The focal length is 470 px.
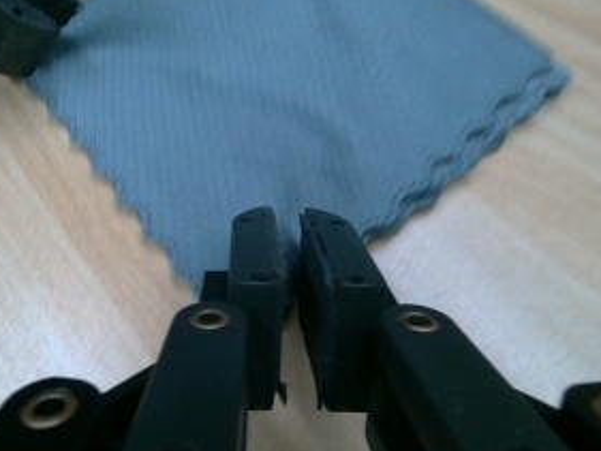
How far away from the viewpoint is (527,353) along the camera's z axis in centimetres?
11.0

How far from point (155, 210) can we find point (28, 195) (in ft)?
0.144

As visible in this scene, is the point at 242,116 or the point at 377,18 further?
the point at 377,18

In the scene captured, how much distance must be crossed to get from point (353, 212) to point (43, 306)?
81mm

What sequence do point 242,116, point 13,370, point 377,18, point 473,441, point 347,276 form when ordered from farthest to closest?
point 377,18 > point 242,116 > point 13,370 > point 347,276 > point 473,441

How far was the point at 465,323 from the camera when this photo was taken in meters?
0.113

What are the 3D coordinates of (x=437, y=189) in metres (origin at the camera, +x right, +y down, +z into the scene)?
(0.034, -0.009, 0.122)

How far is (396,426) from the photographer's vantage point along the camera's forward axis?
0.067m

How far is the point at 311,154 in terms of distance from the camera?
11.6 cm

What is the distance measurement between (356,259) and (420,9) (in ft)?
0.348

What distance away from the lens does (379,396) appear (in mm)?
73

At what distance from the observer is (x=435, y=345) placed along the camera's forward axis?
0.065 meters

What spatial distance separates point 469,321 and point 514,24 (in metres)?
0.104

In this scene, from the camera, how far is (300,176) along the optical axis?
0.370 ft

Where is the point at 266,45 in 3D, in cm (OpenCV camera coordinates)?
(-1.1, -5.5, 14.2)

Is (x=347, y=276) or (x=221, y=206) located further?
(x=221, y=206)

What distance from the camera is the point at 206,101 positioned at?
0.130 m

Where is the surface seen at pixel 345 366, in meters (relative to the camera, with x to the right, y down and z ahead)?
(0.007, 0.023, 0.076)

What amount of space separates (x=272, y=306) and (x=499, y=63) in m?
0.106

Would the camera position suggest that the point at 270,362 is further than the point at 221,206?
No

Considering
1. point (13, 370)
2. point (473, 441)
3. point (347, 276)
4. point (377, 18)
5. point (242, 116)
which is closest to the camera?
point (473, 441)

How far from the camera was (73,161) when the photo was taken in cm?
13.1

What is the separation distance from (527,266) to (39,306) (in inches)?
4.81
